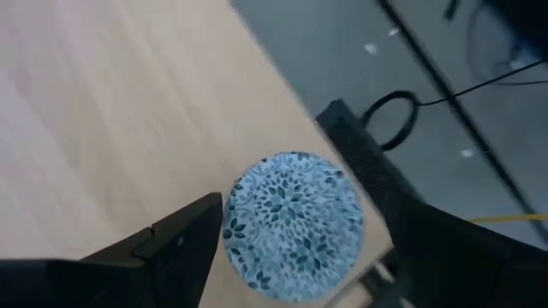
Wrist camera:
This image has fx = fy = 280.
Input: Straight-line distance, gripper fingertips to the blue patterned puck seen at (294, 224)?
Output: 1.0 centimetres
